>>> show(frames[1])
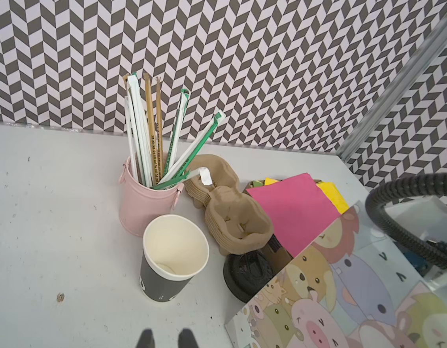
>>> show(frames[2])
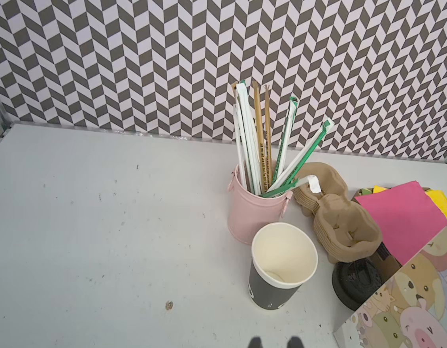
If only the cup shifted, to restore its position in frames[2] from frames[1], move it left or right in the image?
Right.
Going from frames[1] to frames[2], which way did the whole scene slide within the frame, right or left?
Right.
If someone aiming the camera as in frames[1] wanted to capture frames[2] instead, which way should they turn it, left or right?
Left.
